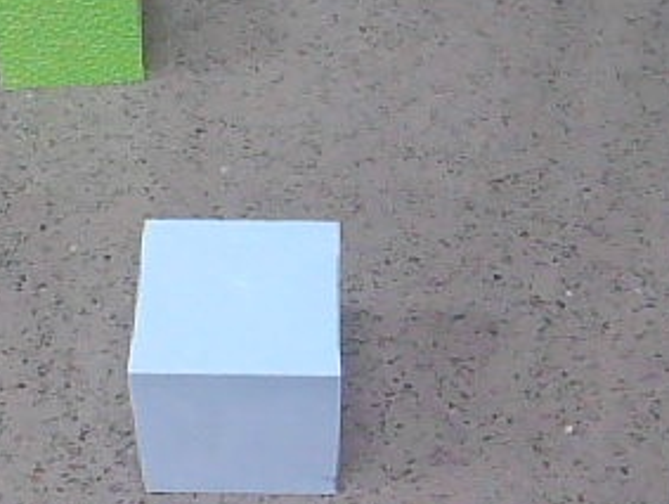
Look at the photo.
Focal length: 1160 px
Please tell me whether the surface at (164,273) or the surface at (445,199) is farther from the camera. That's the surface at (445,199).
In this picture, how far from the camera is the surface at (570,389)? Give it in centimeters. Somewhere near 38.9 cm.
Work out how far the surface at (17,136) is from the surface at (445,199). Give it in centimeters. Somewhere around 17.7 cm.
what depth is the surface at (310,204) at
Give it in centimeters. I'd say 45.0 cm.
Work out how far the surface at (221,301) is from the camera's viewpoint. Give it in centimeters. Close to 33.2 cm.
